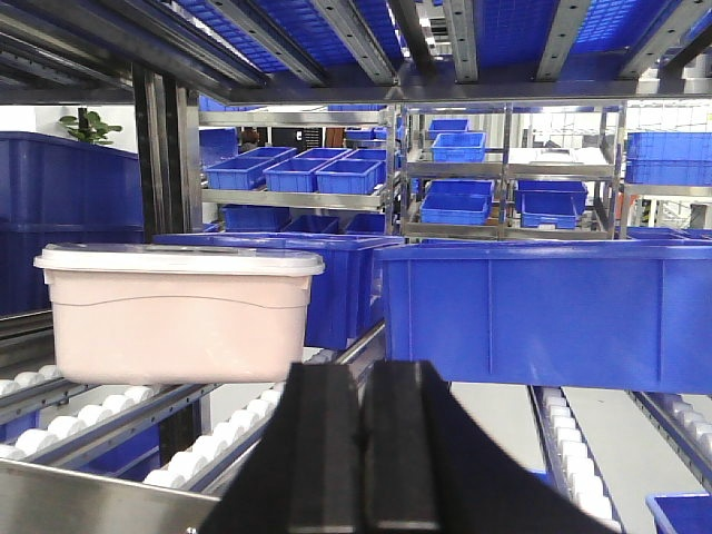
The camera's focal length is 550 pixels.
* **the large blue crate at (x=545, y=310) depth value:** 65.5 centimetres
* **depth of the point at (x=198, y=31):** 86.0 centimetres
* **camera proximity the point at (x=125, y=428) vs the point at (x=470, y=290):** the point at (x=125, y=428)
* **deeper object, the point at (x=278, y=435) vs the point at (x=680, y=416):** the point at (x=680, y=416)
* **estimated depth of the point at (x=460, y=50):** 88.3 centimetres
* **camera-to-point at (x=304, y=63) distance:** 96.4 centimetres
